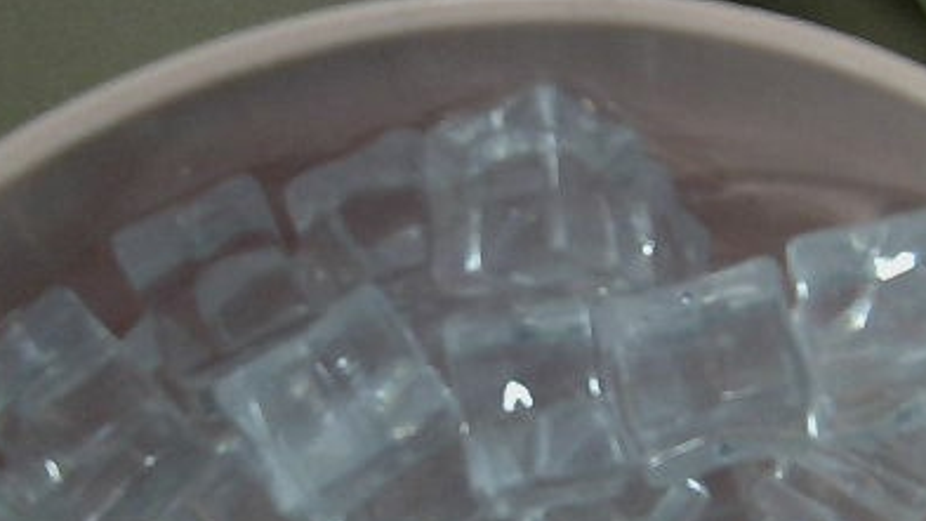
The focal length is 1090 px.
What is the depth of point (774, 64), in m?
0.11
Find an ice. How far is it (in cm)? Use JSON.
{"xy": [703, 361], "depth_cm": 14.0}
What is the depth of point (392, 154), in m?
0.14
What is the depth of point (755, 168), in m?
0.14
